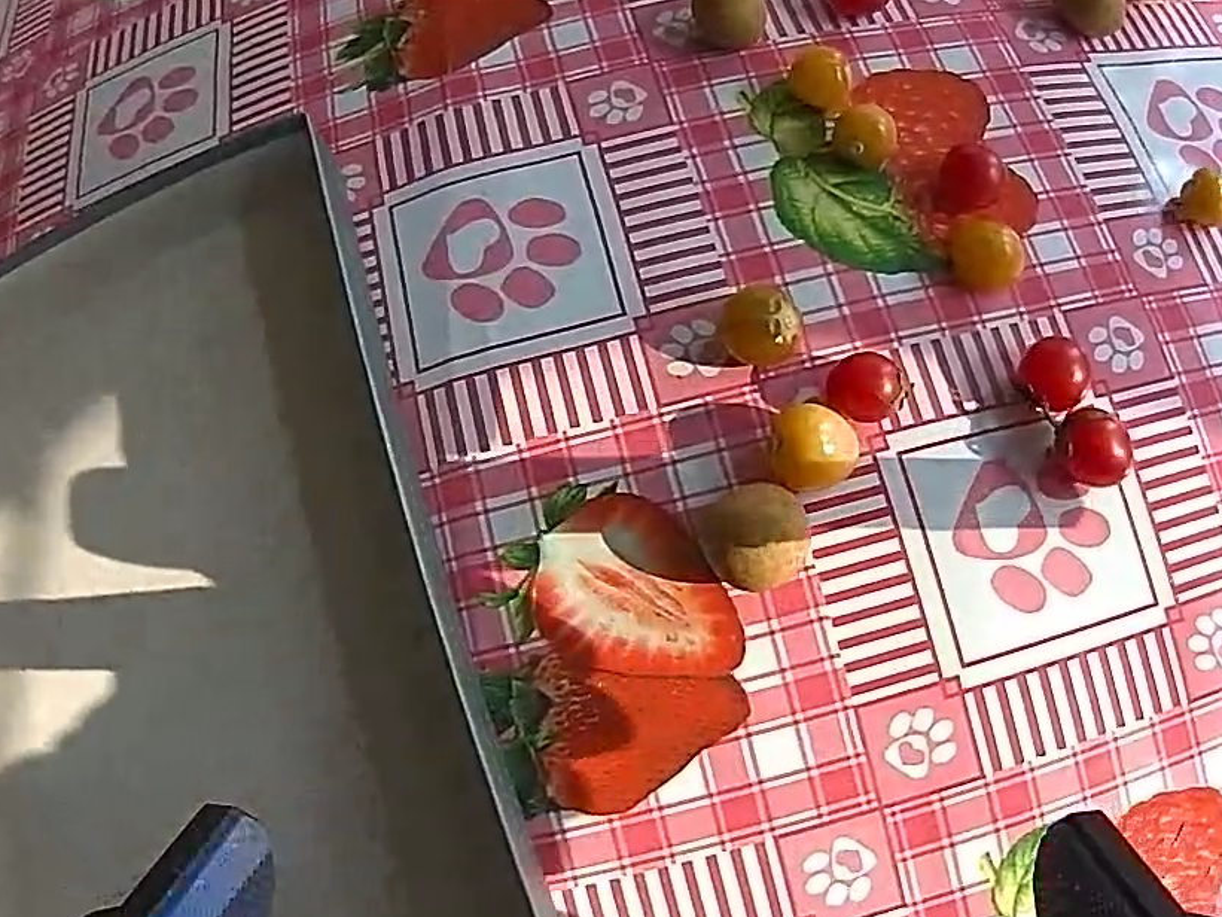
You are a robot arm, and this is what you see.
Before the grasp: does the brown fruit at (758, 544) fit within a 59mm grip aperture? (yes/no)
Yes.
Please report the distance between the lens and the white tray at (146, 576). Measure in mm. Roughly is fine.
256
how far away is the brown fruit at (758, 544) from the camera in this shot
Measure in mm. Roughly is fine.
237
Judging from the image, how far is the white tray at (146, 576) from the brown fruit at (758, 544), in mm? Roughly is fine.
186
